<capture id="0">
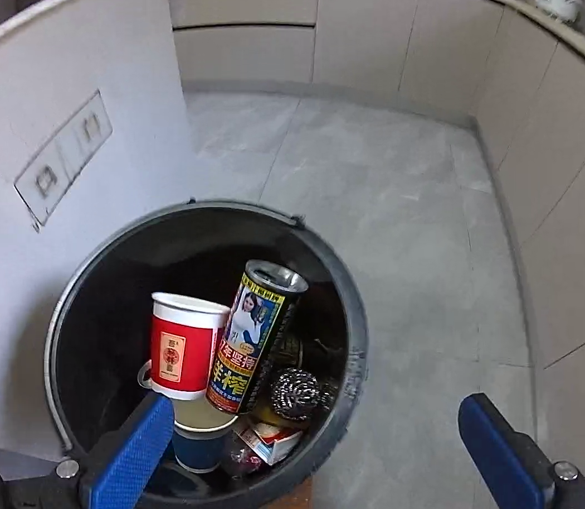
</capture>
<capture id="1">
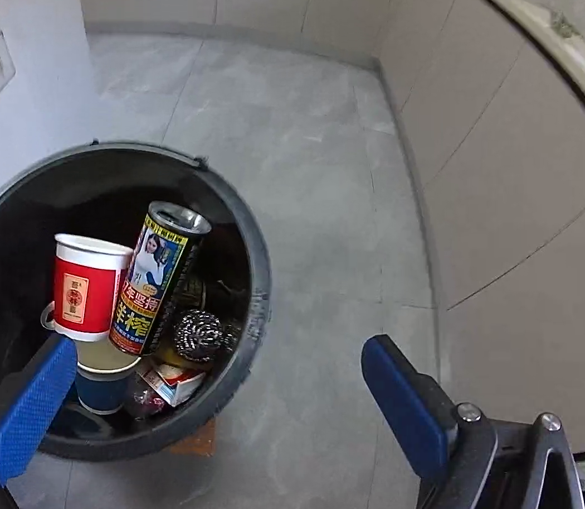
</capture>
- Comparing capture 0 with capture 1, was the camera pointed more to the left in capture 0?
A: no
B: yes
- B
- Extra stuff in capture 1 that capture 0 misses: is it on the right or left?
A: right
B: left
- A
